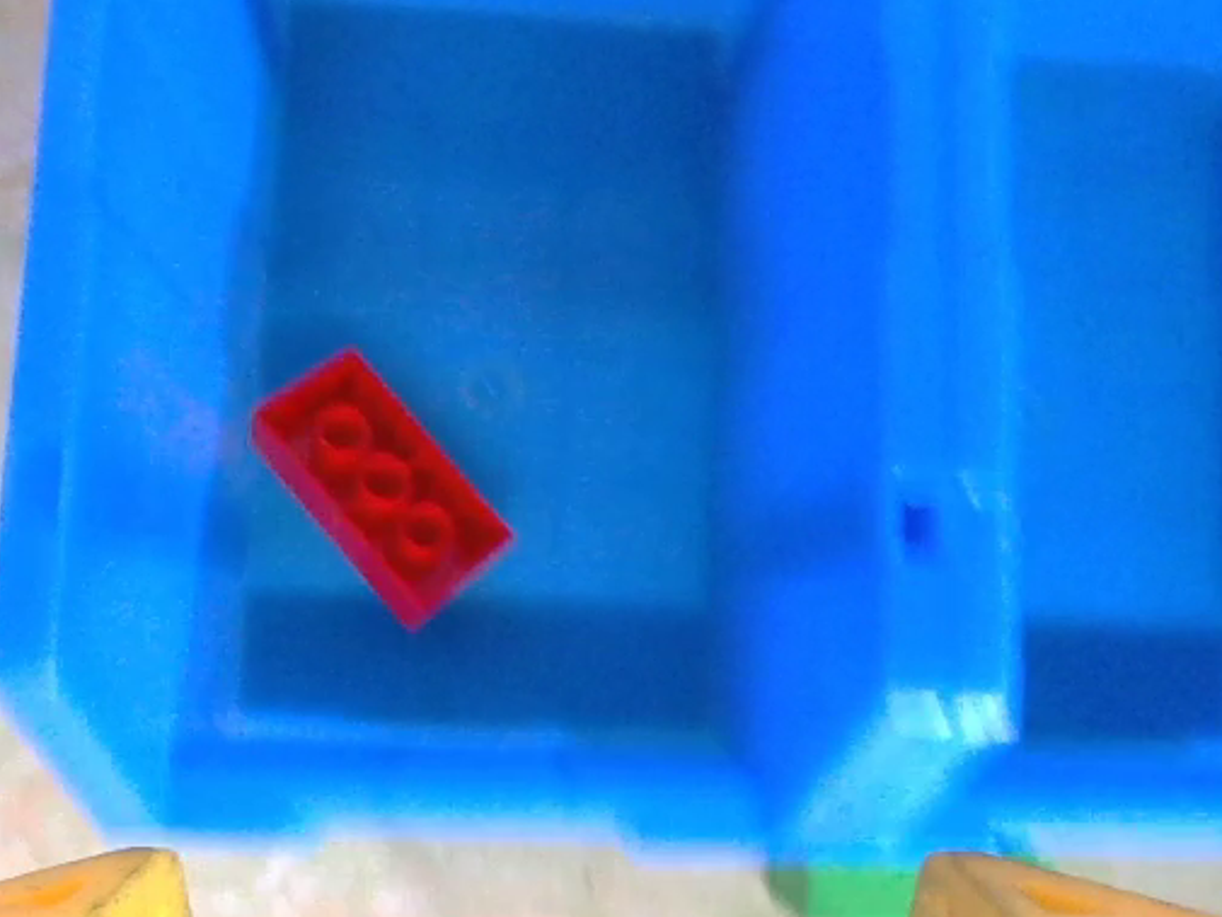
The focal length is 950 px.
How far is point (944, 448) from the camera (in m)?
0.16
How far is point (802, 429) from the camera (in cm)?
20.0
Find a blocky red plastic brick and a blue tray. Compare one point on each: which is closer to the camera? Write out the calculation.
Blocky red plastic brick: pixel (335, 434), depth ≈ 23.3 cm
Blue tray: pixel (852, 310), depth ≈ 17.5 cm
Comparison: 17.5 < 23.3
Answer: blue tray
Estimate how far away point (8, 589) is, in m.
0.15
